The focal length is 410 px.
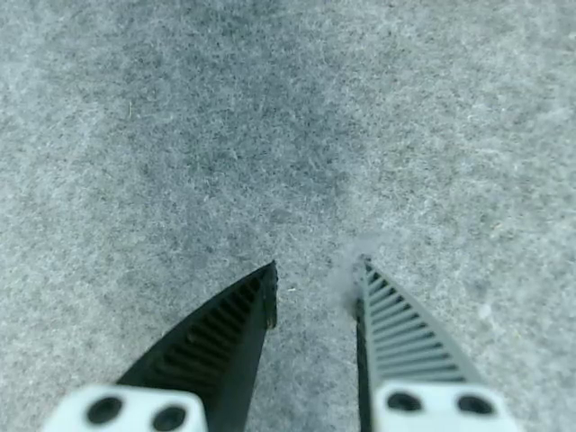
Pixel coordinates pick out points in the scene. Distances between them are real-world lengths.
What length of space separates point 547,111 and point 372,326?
11.4cm

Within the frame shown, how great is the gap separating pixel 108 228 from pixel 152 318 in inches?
1.66

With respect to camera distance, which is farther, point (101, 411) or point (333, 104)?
point (333, 104)

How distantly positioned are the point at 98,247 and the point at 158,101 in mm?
66

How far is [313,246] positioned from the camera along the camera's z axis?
0.162 metres

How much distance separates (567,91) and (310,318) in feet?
0.427

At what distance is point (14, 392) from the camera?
174 mm

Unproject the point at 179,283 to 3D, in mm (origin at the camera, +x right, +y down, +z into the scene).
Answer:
(-45, 28, 169)

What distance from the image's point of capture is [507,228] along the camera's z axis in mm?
155

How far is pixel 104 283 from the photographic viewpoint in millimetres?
172

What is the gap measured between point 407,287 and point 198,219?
88 mm

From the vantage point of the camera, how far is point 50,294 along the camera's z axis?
0.173 meters

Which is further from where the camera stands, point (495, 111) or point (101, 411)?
point (495, 111)

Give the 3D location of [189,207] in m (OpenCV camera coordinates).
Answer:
(-0.040, -0.004, 0.167)

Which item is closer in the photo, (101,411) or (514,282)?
(101,411)

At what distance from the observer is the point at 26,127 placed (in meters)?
0.173

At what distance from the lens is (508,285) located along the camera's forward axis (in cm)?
15.6

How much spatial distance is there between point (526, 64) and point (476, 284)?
8.5cm

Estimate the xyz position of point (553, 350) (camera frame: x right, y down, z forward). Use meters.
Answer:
(0.102, 0.051, 0.155)

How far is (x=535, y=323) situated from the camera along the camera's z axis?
6.11 inches

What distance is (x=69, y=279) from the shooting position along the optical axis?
0.567ft
